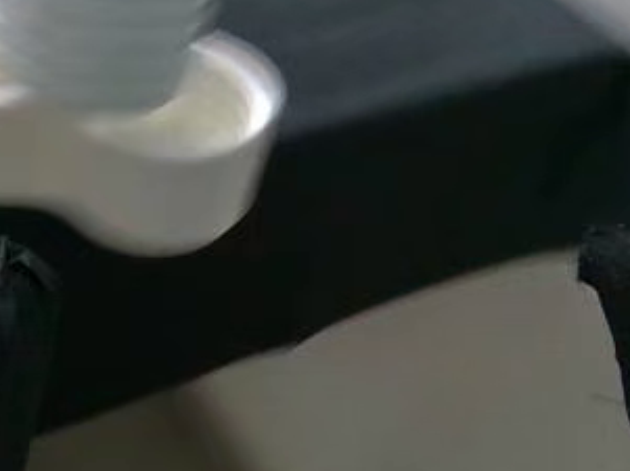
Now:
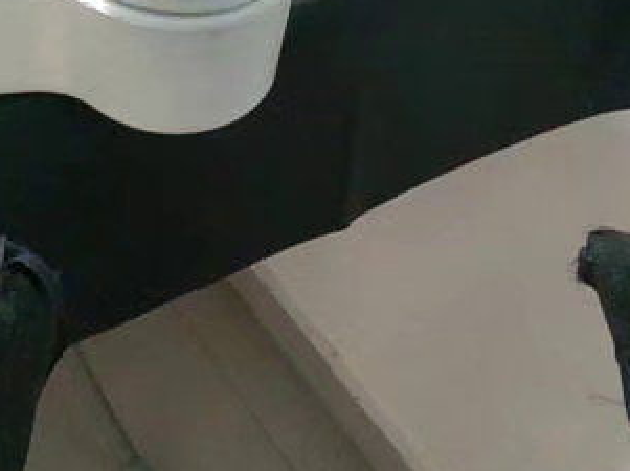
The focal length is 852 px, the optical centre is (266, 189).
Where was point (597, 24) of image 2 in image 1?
[534, 175]
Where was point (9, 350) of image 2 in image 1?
on the gripper
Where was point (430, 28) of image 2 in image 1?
[389, 167]
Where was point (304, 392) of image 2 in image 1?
out of view
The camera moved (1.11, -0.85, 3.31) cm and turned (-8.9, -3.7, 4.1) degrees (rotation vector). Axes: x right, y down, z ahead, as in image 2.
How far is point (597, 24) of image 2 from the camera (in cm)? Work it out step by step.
In image 1: (534, 175)
Lens distortion: small
Corrected for the turn = (534, 175) rotated by (8.9, 3.7, -4.1) degrees = (594, 17)
Parallax in y = 17 − 24 = -7 px, too small to triangulate
Estimated depth ≈ 37.7 cm
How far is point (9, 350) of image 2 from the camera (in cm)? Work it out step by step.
In image 1: it moves with the camera, so can't triangulate
Estimated depth ≈ 8.6 cm
